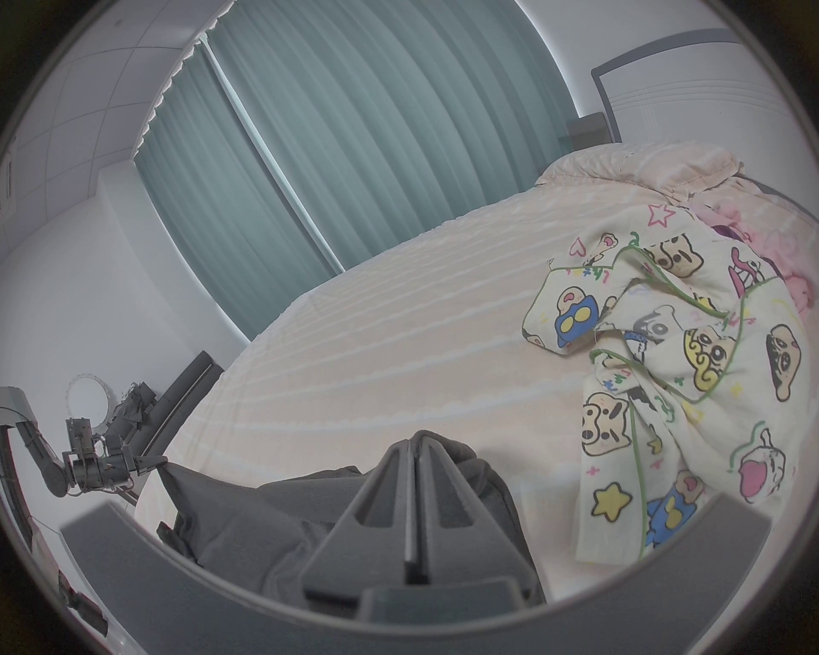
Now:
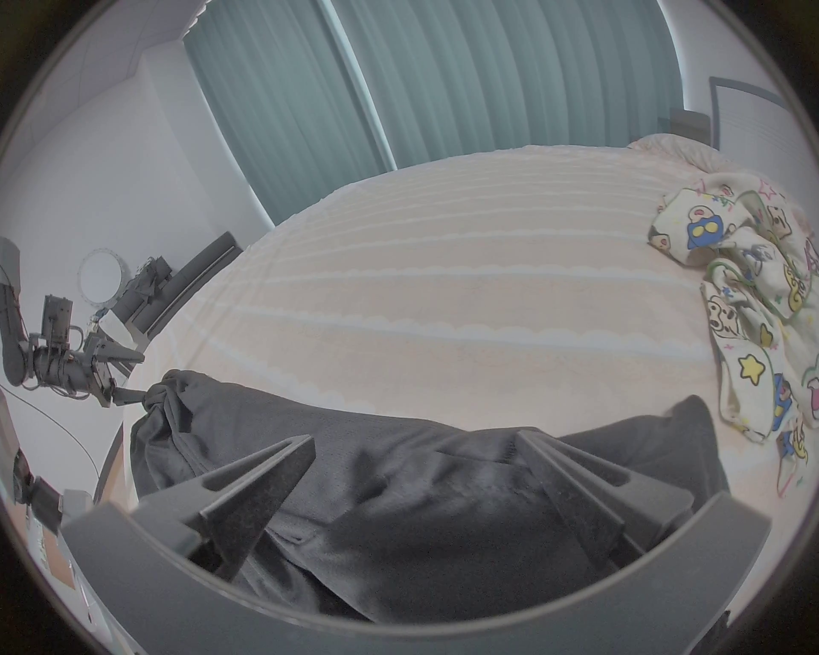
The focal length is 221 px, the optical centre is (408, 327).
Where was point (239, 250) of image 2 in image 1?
[218, 367]
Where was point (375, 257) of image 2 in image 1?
[307, 407]
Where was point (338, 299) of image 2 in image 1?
[283, 454]
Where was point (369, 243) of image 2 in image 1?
[305, 388]
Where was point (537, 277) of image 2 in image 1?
[411, 425]
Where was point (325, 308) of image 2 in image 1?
[275, 464]
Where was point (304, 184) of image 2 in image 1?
[266, 296]
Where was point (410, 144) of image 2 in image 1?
[349, 244]
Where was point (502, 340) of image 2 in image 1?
hidden
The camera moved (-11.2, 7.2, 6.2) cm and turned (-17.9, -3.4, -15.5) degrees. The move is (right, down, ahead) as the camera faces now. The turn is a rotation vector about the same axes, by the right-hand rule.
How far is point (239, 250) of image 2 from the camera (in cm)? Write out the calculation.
In image 1: (218, 367)
Lens distortion: too large to triangulate
Depth ≈ 176.5 cm
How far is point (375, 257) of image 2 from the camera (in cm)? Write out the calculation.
In image 1: (307, 407)
Lens distortion: too large to triangulate
Depth ≈ 29.1 cm
